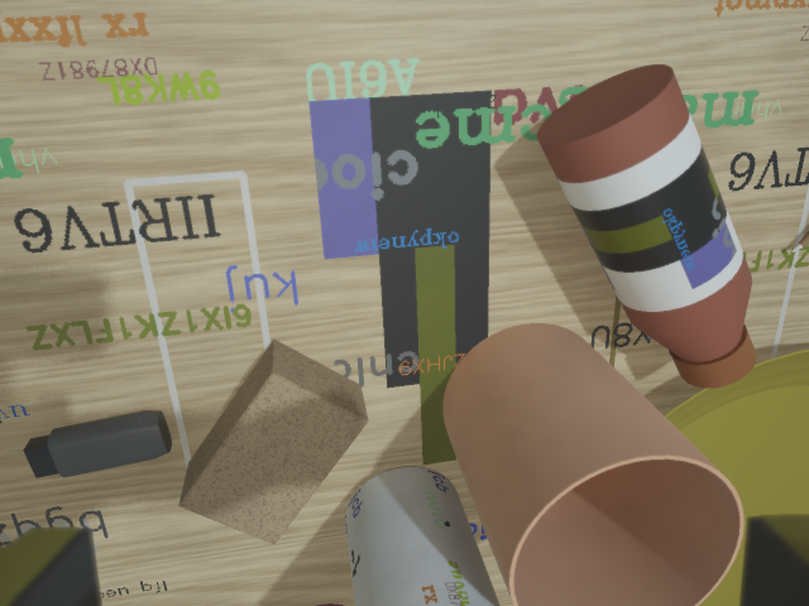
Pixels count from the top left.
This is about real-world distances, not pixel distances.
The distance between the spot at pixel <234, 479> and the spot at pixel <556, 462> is 12.0cm.
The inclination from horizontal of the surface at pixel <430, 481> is 90°.
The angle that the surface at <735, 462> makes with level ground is 0°.
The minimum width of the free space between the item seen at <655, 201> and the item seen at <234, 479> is 10.5cm.
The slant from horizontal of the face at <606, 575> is 90°.
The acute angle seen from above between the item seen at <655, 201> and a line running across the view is 58°.
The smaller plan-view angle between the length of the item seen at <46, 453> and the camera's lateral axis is 7°.
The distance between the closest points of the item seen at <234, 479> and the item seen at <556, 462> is 3.6cm.
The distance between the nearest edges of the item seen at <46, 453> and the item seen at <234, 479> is 1.0cm.
